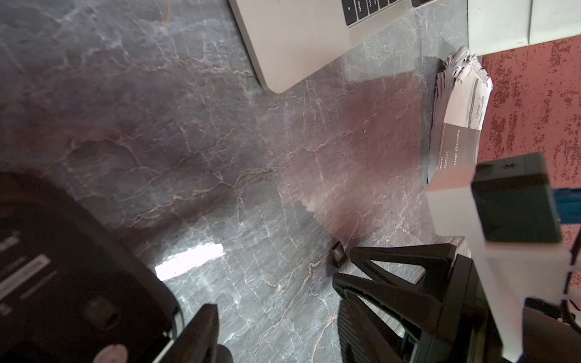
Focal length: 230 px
what is distance of point (135, 184) to the camera
(A) 6.9 in
(B) 4.0 in
B
From where this photo was taken, how far away is point (187, 243)?
(A) 7.3 in
(B) 4.8 in
B
Depth check: which is nearer the camera, point (240, 116) or point (53, 42)?
(A) point (53, 42)
(B) point (240, 116)
A
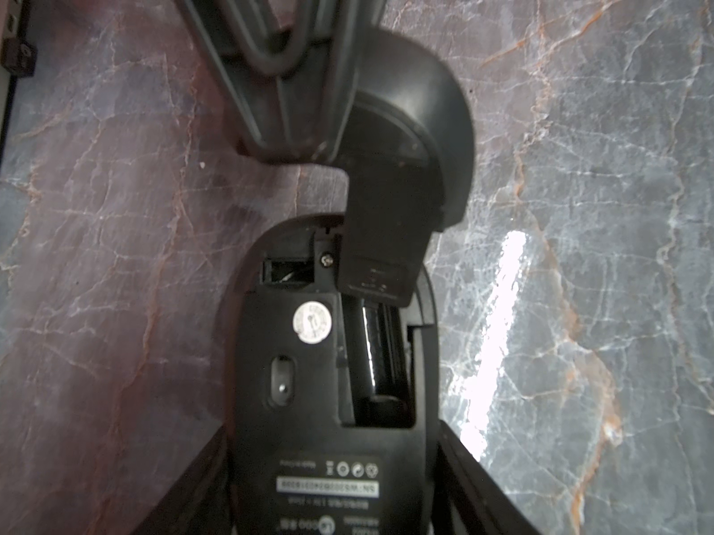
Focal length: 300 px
what is distance of point (588, 173) to the camera
(A) 4.7 in
(B) 6.7 in
(C) 3.4 in
A
From where this photo was taken, how far away is point (71, 368)?
(A) 2.5 in
(B) 4.1 in
B
Depth check: which is nearer the camera, point (423, 425) or point (547, 168)?
(A) point (423, 425)
(B) point (547, 168)
A
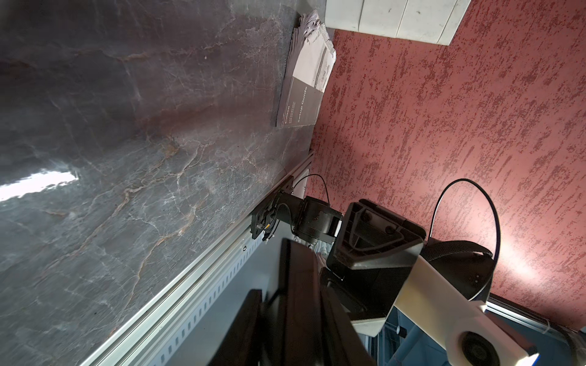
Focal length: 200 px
what is distance of point (293, 147) to the camera
(A) 20.5 in
(B) 29.3 in
A
From where this photo was taken, how far away is point (281, 286)?
(A) 2.8 in
(B) 1.4 in
(C) 2.0 in
A
Depth check: which is nearer the camera, point (115, 298) or point (529, 184)?
(A) point (115, 298)
(B) point (529, 184)
A
